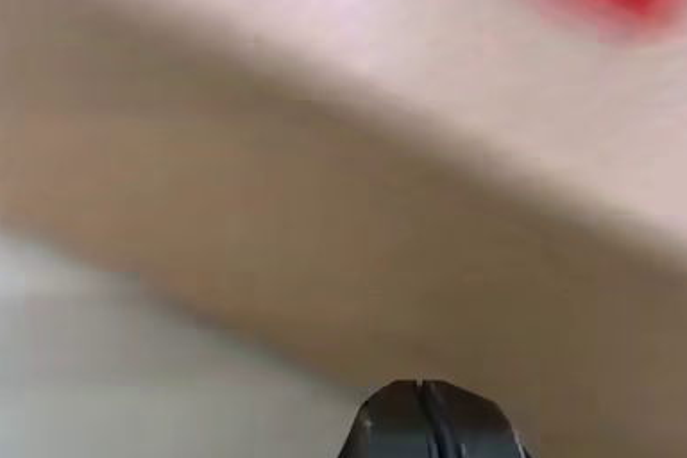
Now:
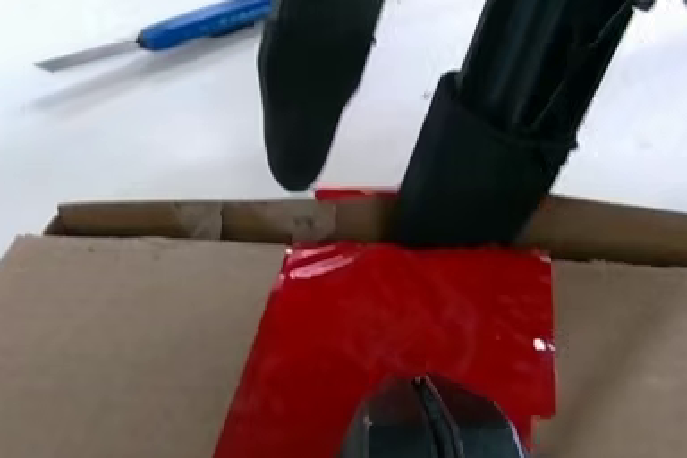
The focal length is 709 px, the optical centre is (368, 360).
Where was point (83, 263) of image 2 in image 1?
out of view
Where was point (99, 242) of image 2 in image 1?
out of view
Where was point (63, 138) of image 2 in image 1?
out of view
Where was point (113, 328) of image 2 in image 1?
out of view
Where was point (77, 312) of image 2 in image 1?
out of view
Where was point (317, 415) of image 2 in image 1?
out of view
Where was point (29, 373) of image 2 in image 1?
out of view
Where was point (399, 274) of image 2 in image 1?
out of view
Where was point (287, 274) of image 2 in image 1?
out of view
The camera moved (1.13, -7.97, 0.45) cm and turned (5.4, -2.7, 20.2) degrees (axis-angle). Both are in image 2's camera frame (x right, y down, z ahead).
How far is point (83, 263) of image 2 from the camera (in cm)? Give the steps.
Same point in image 1: out of view, so can't triangulate
Depth by eye ≈ 13.0 cm
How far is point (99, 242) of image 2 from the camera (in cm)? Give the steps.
Same point in image 1: out of view, so can't triangulate
Depth by eye ≈ 13.4 cm
